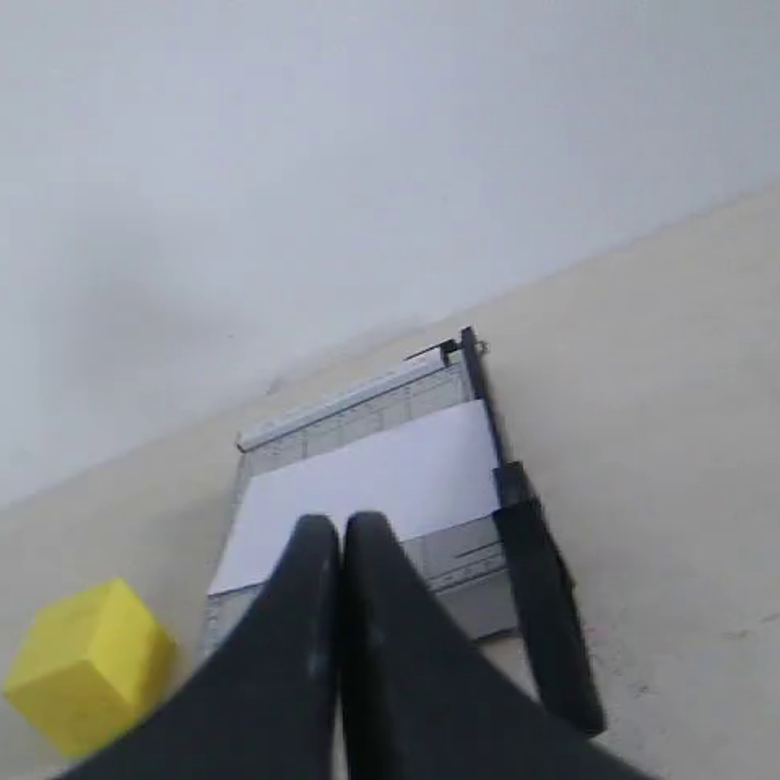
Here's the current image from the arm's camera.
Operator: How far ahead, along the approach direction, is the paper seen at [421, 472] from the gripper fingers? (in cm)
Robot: About 30.3 cm
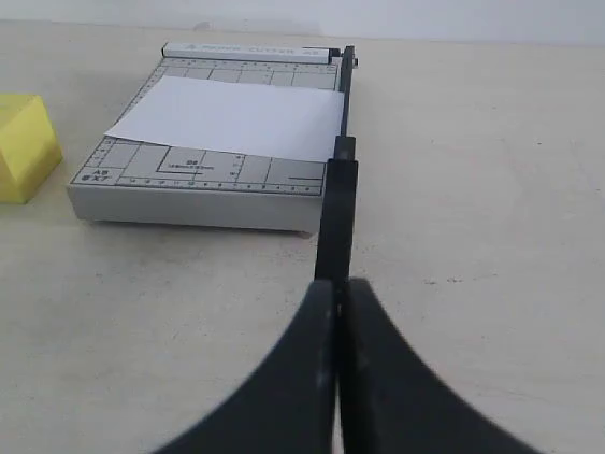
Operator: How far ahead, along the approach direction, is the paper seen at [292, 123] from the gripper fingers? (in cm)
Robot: About 31.9 cm
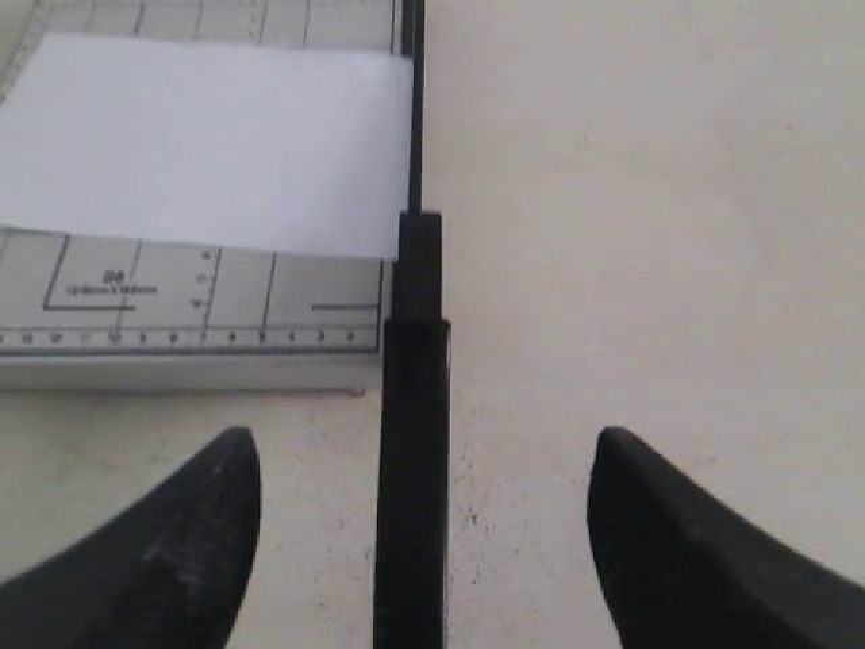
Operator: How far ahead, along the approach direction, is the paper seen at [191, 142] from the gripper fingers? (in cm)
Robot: About 17.9 cm
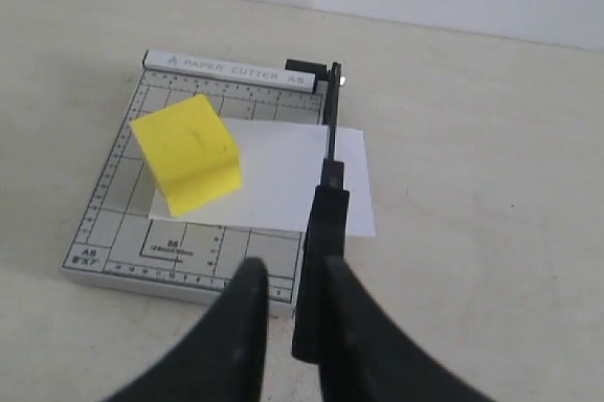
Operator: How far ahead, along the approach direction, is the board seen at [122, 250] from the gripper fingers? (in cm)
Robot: About 24.4 cm
